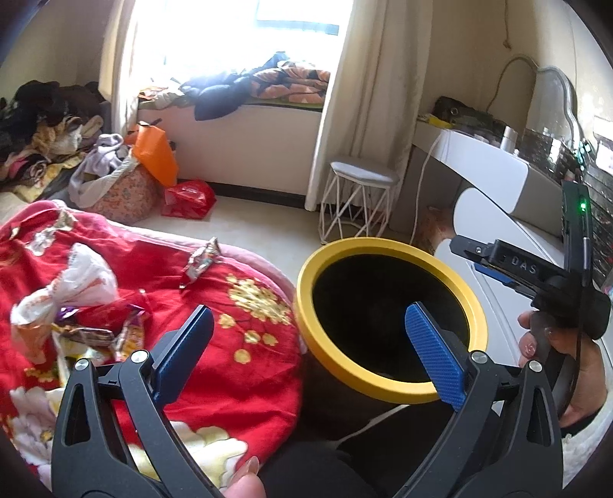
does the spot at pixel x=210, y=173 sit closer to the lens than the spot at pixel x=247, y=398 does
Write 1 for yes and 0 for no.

0

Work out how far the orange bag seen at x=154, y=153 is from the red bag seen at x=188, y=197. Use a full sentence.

The distance from the orange bag seen at x=154, y=153 to the red bag seen at x=188, y=197 is 36.7 centimeters.

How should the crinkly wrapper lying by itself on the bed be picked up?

Pinch it gently from above.

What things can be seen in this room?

Bed cover, wrappers, plastic bags, round bin, stool, curtains, clothes, mirror.

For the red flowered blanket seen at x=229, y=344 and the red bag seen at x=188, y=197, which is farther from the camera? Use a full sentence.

Of the red flowered blanket seen at x=229, y=344 and the red bag seen at x=188, y=197, the camera is farther from the red bag.

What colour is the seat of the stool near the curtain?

The stool's seat is pale grey.

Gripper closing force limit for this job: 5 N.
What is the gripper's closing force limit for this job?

The closing force limit is 5 N.

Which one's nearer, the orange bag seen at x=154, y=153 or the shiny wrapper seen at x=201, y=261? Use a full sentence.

Of the two, the orange bag seen at x=154, y=153 and the shiny wrapper seen at x=201, y=261, the one nearest the camera is the shiny wrapper.

